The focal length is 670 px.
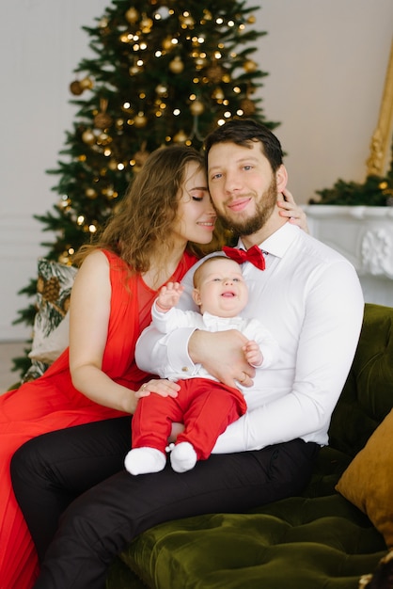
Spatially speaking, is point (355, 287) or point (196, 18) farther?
point (196, 18)

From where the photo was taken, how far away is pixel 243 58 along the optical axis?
3.94 m

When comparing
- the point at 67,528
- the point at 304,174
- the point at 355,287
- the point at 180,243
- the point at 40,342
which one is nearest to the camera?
the point at 67,528

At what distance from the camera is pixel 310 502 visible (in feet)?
5.90

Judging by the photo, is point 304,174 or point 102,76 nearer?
point 102,76

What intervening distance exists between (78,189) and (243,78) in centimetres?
118

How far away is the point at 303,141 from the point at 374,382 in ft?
12.5

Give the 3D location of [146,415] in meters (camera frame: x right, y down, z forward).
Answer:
(-0.13, 0.31, 1.72)

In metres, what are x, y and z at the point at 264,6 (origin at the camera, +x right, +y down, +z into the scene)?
(0.60, -2.52, 5.85)

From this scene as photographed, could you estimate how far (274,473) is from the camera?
178 centimetres

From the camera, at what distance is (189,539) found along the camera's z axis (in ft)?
5.06

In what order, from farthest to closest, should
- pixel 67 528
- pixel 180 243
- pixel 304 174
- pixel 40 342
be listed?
pixel 304 174, pixel 40 342, pixel 180 243, pixel 67 528

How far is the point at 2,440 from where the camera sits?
2020 millimetres

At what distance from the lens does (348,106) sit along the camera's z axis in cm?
498

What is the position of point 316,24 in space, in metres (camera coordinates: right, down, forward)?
(0.96, -2.15, 5.34)

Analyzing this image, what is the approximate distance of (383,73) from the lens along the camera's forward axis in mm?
4660

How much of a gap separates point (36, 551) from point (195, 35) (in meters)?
2.95

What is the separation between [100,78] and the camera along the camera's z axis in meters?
3.94

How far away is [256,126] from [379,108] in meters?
2.90

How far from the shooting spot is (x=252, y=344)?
5.76 feet

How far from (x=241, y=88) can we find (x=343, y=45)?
1.51 metres

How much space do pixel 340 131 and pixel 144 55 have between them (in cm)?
184

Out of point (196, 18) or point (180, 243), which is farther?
point (196, 18)
